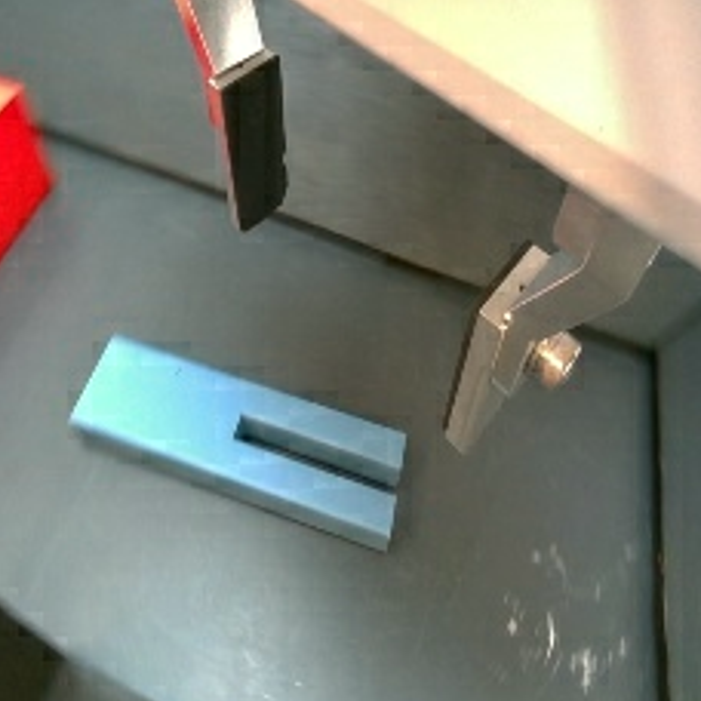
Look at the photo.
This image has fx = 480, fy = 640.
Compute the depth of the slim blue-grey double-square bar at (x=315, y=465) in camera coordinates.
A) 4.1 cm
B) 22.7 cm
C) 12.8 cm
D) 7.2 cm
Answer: B) 22.7 cm
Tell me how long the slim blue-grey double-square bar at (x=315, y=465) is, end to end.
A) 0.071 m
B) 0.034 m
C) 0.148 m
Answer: C) 0.148 m
